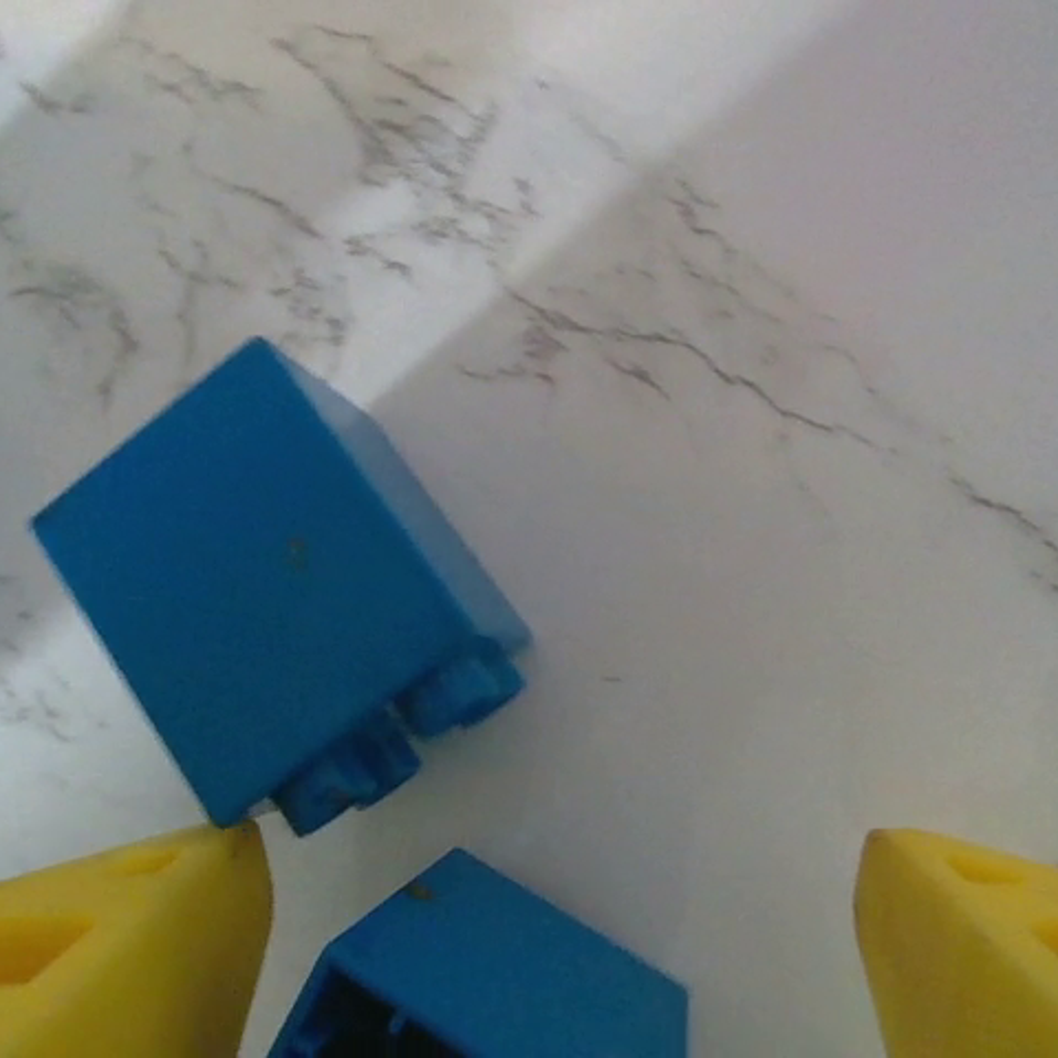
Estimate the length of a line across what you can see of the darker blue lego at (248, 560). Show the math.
Real size ≈ 4.5 cm
Endpoints: (148, 425), (408, 776)
Apparent size = sqrt((408 - 148)^2 + (776 - 425)^2) = 437 px
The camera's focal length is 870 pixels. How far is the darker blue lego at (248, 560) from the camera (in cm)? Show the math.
Depth = focal length * real size / apparent size = 870 * 4.5 / 437 = 9.0 cm
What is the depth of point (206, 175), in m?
0.13
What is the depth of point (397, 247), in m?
0.12
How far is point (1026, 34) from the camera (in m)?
0.11
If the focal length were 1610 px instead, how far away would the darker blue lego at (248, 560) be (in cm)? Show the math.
Depth = focal length * real size / apparent size = 1610 * 4.5 / 437 = 16.6 cm
